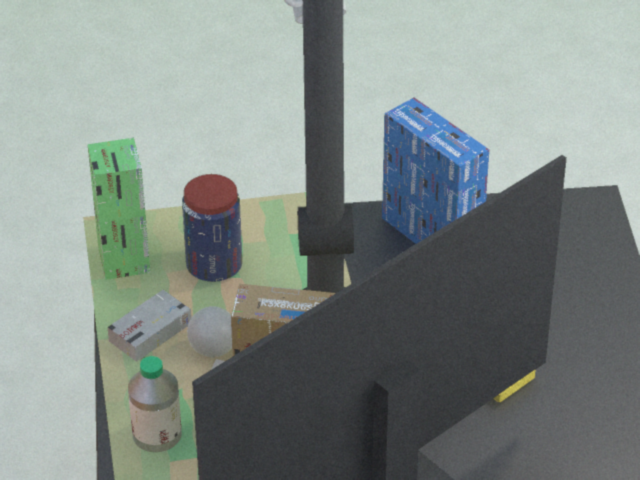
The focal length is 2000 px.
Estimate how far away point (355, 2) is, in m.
5.084
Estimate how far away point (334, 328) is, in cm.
228.4
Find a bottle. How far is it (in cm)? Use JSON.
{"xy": [154, 407], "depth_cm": 263.1}
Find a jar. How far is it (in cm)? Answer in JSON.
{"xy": [212, 227], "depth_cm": 285.8}
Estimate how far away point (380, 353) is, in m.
2.380
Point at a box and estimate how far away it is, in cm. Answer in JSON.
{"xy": [149, 325], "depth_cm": 282.7}
